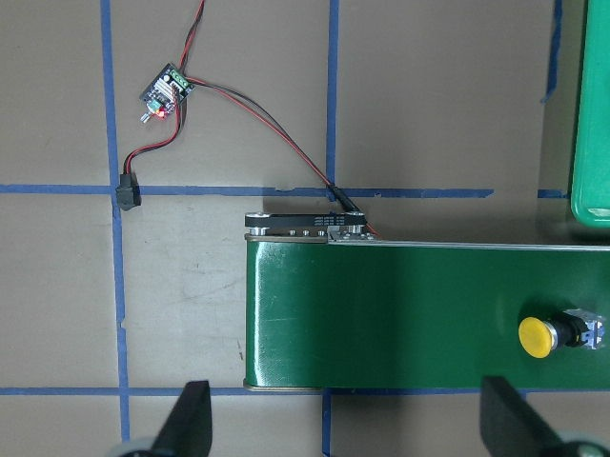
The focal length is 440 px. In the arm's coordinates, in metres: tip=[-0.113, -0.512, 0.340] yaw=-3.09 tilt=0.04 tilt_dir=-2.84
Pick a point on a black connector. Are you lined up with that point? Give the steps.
Black connector: at (128, 190)
Spot straight below the gripper: (310, 261)
Error right in the picture ≈ -0.192 m
Error up in the picture ≈ 0.072 m
Picture right, in the arm's axes = (cos(yaw), sin(yaw)) = (cos(-3.09), sin(-3.09)) = (-0.999, -0.052)
Picture up, in the arm's axes = (-sin(yaw), cos(yaw)) = (0.052, -0.999)
Move = error right × picture right + error up × picture up = -0.192 × (-0.999, -0.052) + 0.072 × (0.052, -0.999) = (0.196, -0.062) m
Target = tip + move = (-0.113, -0.512) + (0.196, -0.062) = (0.083, -0.574) m
Length of the move = √(0.196² + (-0.062)²) = 0.206 m
Lined up (within 0.02 m)? 0.206 ≥ 0.02, so no
